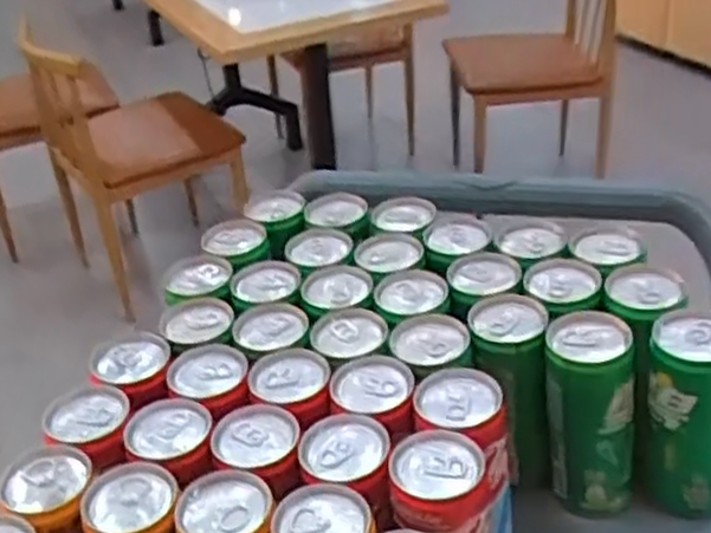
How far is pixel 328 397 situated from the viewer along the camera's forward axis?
0.558 m

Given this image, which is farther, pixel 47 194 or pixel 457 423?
pixel 47 194

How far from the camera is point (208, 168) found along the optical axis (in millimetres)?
2745

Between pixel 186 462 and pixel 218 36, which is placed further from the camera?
pixel 218 36

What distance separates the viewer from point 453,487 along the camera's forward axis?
1.610 feet

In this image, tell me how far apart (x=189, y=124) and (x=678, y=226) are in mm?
2148

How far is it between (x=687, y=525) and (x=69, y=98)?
1.913m

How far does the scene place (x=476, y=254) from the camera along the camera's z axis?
678 mm

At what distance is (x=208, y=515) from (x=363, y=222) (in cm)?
31.7

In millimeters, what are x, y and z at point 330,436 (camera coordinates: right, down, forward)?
(-15, 103, 533)

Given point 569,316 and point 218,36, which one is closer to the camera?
point 569,316

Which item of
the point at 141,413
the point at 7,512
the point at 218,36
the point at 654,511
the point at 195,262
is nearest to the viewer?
the point at 7,512

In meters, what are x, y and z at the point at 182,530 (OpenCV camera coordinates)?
(-0.094, 0.144, 0.482)

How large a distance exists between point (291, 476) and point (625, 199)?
438mm

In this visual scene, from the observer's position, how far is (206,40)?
2689mm

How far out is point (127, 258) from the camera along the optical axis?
9.318 ft

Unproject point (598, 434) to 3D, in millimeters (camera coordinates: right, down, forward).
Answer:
(162, 113, 596)

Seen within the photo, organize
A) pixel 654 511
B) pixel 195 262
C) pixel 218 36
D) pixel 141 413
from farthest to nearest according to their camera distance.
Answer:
pixel 218 36 → pixel 195 262 → pixel 654 511 → pixel 141 413

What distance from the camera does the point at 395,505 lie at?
48.4 centimetres

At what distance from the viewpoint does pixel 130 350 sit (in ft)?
2.024

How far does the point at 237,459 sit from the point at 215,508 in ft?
0.132

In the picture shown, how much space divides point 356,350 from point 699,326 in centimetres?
22.2

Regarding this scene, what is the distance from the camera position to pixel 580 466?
0.614 meters
